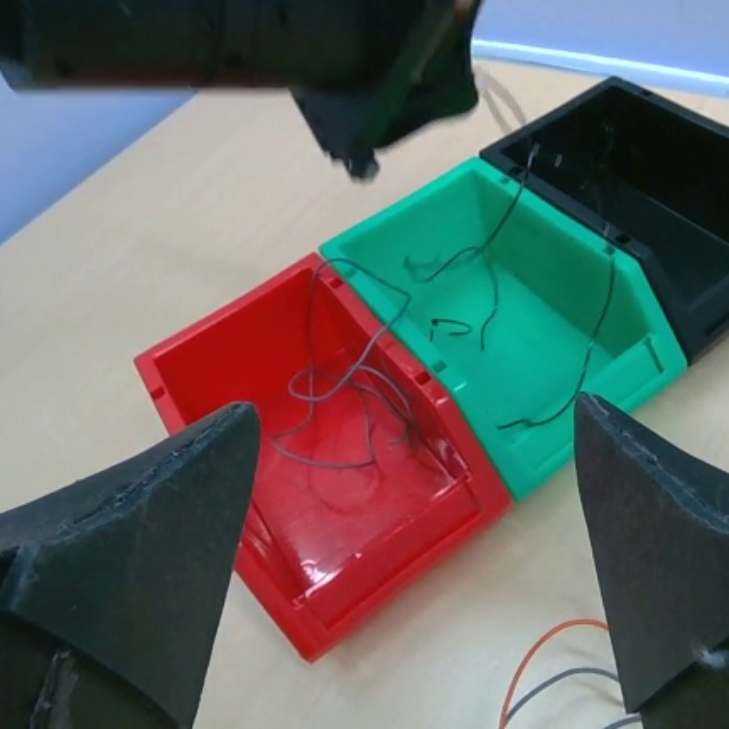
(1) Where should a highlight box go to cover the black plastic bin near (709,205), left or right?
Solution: right
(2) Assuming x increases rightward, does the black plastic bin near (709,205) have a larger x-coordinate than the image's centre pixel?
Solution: yes
